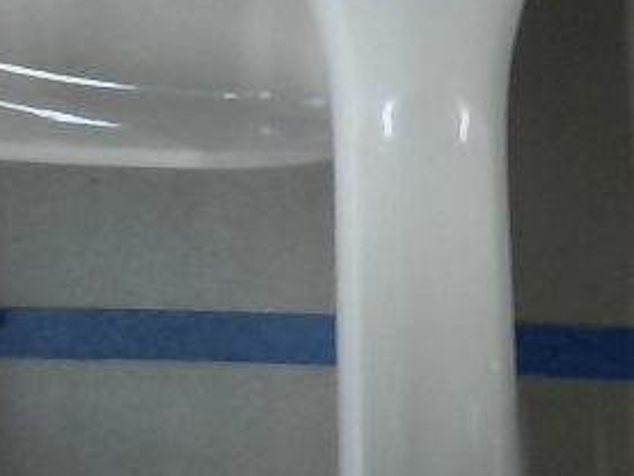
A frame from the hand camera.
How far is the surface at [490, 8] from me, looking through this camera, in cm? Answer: 13.8 cm
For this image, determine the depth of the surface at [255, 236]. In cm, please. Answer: 19.9 cm
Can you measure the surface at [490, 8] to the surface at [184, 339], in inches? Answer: 3.8 in
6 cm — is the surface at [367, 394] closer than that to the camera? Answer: Nope
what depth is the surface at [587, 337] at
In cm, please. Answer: 19.2 cm
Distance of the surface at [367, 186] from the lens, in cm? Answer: 13.9 cm
